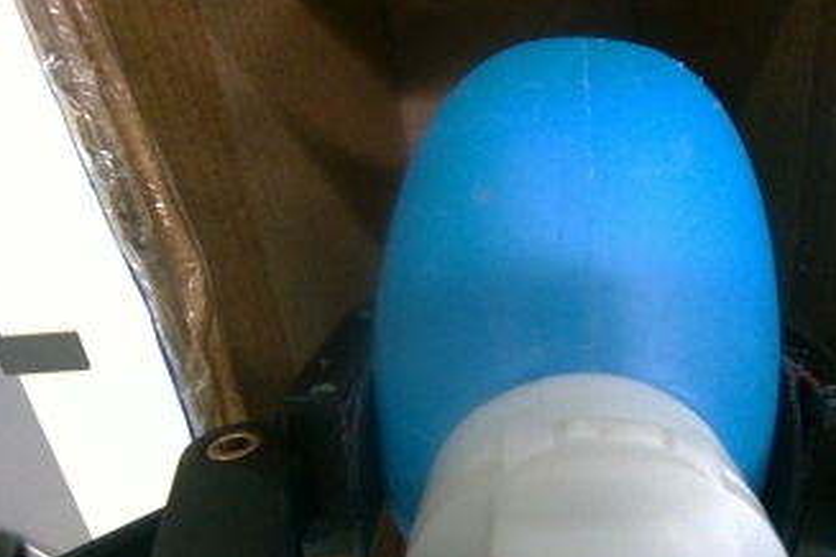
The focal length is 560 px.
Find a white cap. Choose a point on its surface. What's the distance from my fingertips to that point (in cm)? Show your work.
Where the fingertips would meet: at (546, 338), depth ≈ 11.4 cm
White cap: at (591, 509), depth ≈ 5.2 cm
Ahead = object depth − fingertip depth = 5.2 − 11.4 = -6.2 cm
Right of the fingertips ≈ -0.1 cm
Down from the fingertips ≈ 1.2 cm
Distance = √(ahead² + right² + down²) = √((-6.2)² + (-0.1)² + 1.2²) = 6.3 cm
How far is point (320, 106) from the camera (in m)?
0.110
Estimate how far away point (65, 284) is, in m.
0.263
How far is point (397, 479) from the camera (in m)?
0.078
